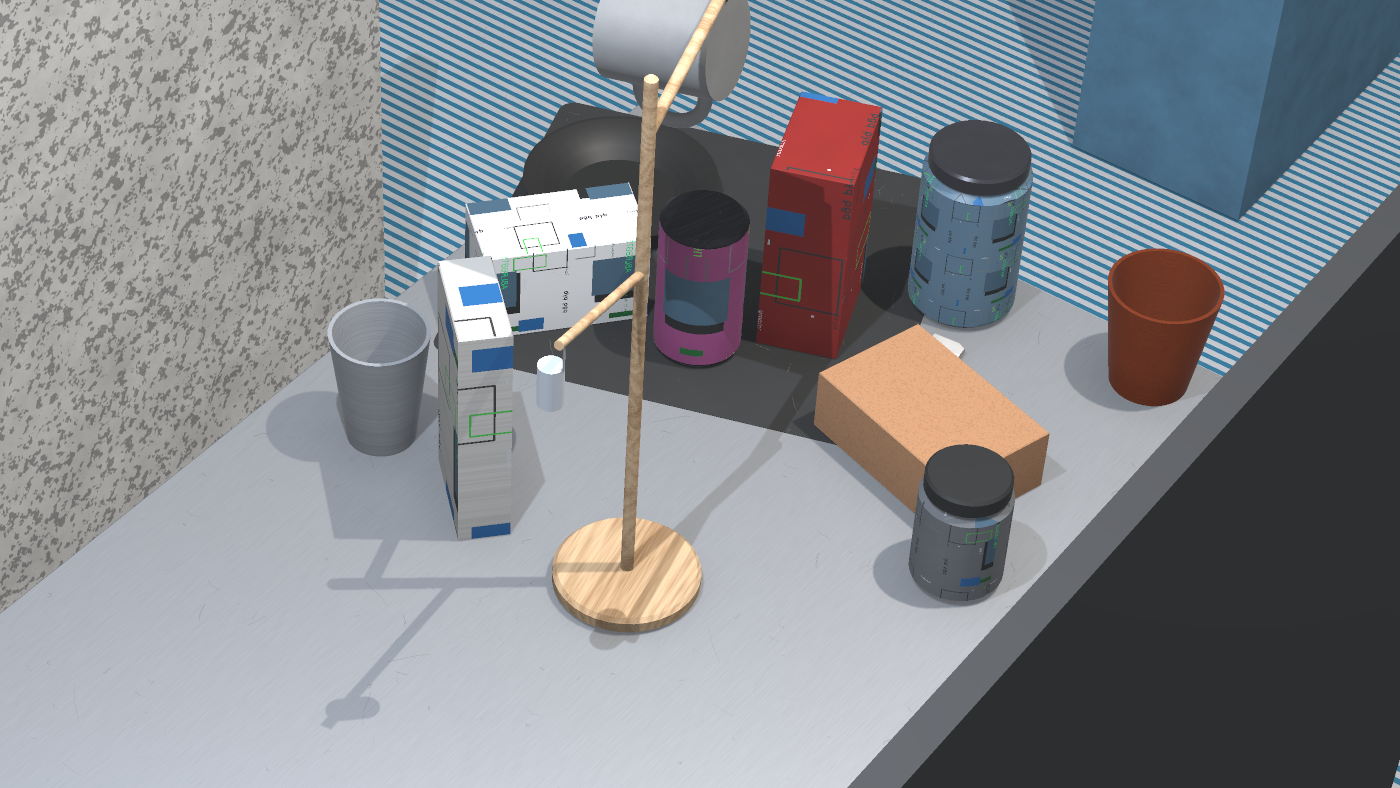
Depth estimate for the mug near 662,43, please. Give it in m. Answer in a sentence.
Answer:
Seen from the camera, the mug near 662,43 lies at a depth of 2.04 metres.
i need the depth for the spot at pixel 549,679
Give it in m. Answer in a sentence.
Answer:
Measured from the camera, the spot at pixel 549,679 is 2.16 metres away.
How far is the can near 700,277 from the mug near 662,43? Give it in m. Answer in a sentence.
Answer:
The estimated distance from the mug near 662,43 to the can near 700,277 is 0.33 metres.
Depth of the jar near 970,223 from the viewer? Give it in m. Answer in a sentence.
Answer:
From the viewpoint of this photo, the jar near 970,223 is 2.37 metres away.
Does the can near 700,277 lie beyond 1.2 metres of the camera?
Answer:
yep
How far is the spot at pixel 706,434 from where the picture was taken? Give it in m. Answer in a sentence.
Answer:
From the lens, the spot at pixel 706,434 is about 2.35 metres away.
Say how far the spot at pixel 486,428 is from the jar near 970,223. Give it in m. Answer in a sentence.
Answer:
The direct distance between the spot at pixel 486,428 and the jar near 970,223 works out to 0.42 metres.
